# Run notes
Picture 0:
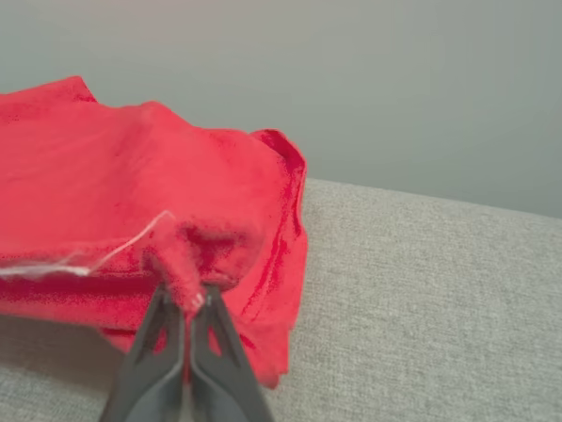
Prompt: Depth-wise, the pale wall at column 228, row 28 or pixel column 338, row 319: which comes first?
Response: pixel column 338, row 319

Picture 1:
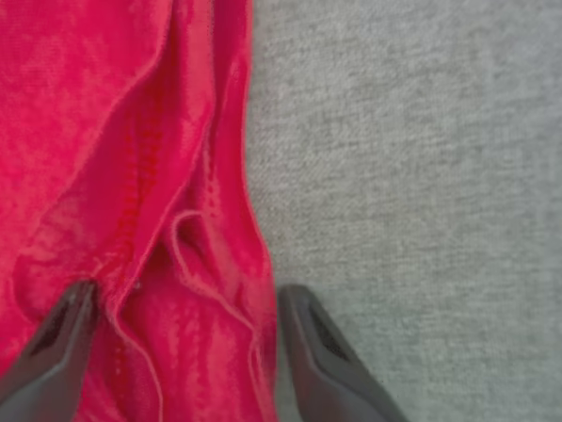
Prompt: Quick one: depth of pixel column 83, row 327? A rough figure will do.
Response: around 83 mm

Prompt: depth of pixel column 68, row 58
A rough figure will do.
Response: around 92 mm

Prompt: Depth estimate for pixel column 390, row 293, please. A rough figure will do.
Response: around 98 mm

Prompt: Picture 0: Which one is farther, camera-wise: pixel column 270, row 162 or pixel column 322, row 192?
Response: pixel column 322, row 192

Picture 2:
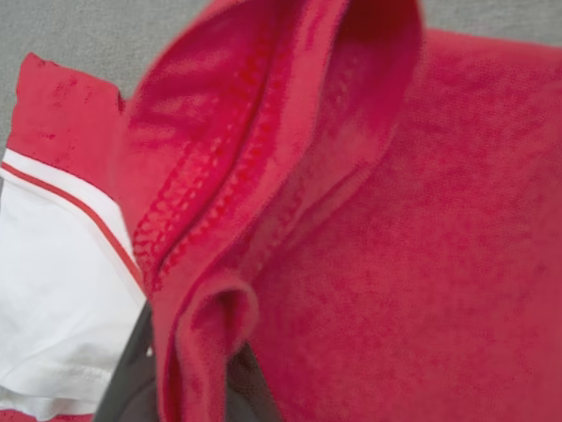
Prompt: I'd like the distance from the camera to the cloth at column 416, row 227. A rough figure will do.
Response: around 168 mm

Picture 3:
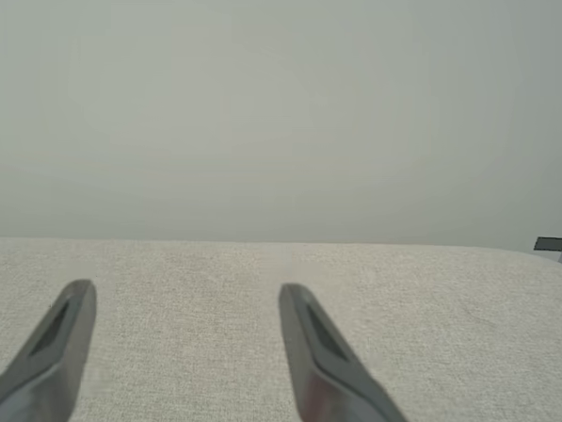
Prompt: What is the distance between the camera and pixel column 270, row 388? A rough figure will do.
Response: around 294 mm

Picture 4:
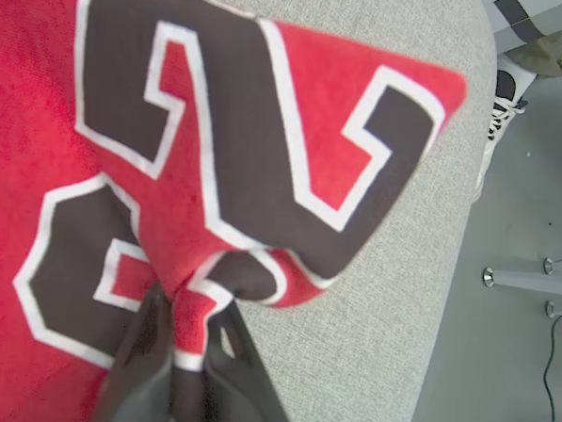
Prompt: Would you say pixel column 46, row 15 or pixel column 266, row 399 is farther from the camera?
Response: pixel column 46, row 15

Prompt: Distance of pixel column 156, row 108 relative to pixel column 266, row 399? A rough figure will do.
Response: around 56 mm

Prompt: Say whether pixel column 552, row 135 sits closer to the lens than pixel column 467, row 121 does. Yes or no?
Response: no

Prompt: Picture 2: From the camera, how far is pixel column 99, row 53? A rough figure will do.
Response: around 269 mm

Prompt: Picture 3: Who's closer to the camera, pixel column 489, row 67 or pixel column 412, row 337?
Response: pixel column 412, row 337

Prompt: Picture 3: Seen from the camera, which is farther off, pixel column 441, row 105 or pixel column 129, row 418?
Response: pixel column 441, row 105

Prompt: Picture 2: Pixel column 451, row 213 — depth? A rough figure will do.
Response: around 167 mm

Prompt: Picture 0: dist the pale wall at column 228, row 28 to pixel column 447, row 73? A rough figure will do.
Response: around 182 mm

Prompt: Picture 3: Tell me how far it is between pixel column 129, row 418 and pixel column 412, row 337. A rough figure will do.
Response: around 213 mm

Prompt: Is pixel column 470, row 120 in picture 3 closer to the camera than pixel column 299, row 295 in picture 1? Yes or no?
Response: no

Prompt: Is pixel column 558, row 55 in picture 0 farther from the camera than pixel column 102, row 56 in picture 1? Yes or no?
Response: yes

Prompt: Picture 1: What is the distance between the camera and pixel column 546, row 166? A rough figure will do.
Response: around 97 mm

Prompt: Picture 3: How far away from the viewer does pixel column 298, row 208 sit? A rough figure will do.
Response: around 685 mm

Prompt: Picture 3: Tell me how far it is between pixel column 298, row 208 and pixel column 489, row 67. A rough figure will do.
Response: around 274 mm

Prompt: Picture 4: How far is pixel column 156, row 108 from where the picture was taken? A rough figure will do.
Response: around 88 mm

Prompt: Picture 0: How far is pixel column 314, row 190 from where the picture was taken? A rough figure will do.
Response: around 297 mm

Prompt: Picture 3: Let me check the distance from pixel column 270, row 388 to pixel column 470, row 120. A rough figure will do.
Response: around 464 mm

